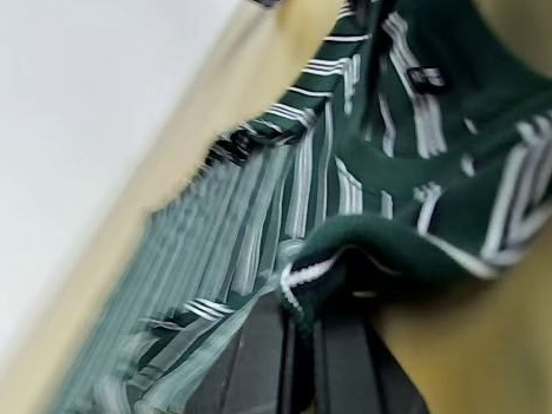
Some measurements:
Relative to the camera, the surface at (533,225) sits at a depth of 3 in.
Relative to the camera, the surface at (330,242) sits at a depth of 3 in.
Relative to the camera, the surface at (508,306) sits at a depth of 3 in.
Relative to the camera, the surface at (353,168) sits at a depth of 6 in.
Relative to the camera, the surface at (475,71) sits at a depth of 5 in.
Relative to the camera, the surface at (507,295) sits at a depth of 3 in.
